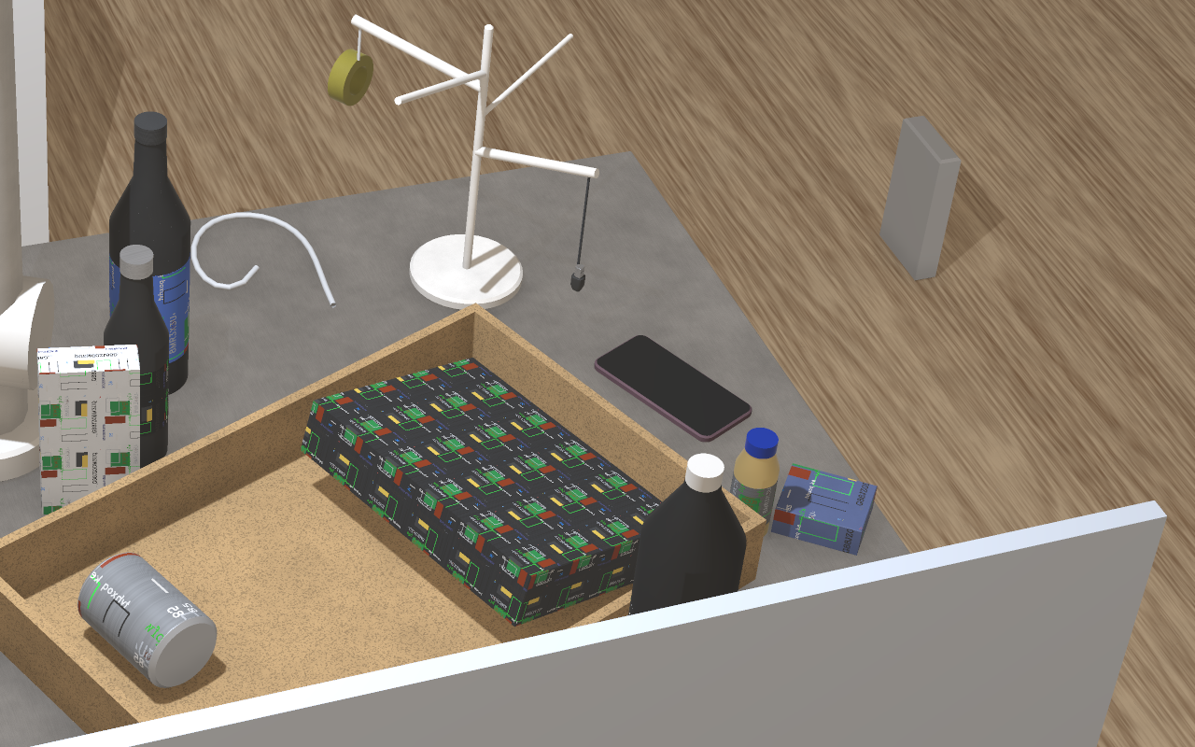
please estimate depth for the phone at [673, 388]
About 2.89 metres from the camera.
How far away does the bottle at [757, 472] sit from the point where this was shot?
I'd say 2.69 metres.
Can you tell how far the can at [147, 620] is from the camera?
About 2.48 metres from the camera.
